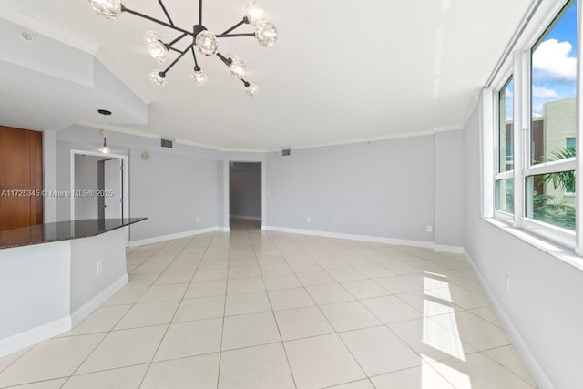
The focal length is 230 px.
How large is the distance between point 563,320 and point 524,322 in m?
0.59

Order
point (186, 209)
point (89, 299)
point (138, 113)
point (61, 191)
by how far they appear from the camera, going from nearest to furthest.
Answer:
point (89, 299) → point (138, 113) → point (61, 191) → point (186, 209)

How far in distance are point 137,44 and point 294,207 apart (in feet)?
17.0

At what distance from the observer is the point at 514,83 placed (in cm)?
200

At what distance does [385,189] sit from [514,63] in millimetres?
3492

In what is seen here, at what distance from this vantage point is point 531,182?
1.91 metres

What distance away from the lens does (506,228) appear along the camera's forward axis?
209 cm

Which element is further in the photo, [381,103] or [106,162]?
[106,162]

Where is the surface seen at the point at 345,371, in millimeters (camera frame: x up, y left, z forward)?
(-1184, -363, 1550)

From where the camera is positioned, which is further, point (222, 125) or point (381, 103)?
point (222, 125)

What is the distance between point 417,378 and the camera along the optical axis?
1.49 meters

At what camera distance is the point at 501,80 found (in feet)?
8.25

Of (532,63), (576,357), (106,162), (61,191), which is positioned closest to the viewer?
(576,357)

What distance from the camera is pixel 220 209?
6.96 meters

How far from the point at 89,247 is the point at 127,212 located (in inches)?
118

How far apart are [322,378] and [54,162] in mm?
5013

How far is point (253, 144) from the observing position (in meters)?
6.21

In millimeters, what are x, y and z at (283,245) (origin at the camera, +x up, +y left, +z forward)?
(-1150, 175, 5215)

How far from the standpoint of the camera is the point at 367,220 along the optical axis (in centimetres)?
557

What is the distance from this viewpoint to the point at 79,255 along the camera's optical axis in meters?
2.19

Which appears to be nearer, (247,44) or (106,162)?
(247,44)

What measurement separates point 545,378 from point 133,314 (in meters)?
3.20

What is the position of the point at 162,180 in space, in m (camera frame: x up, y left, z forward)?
(0.33, 3.12, 5.59)
